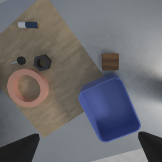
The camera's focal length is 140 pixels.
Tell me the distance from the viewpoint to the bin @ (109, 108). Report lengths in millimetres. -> 395 mm.
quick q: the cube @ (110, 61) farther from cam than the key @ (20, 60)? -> No.
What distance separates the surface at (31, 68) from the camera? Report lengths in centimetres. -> 38.1 cm.
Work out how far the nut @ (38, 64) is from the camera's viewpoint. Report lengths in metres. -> 0.376 m.
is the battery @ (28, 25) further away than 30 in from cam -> No.
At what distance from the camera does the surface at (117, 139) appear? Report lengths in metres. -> 0.420 m.
